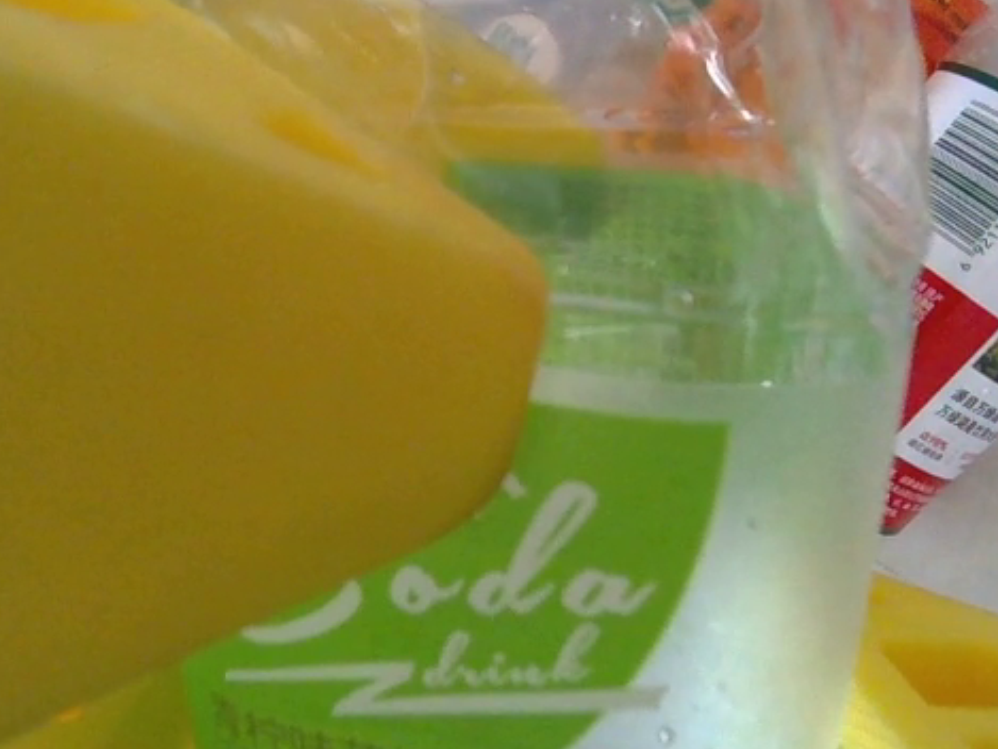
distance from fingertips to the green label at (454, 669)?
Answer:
I'd put it at 4.3 cm.
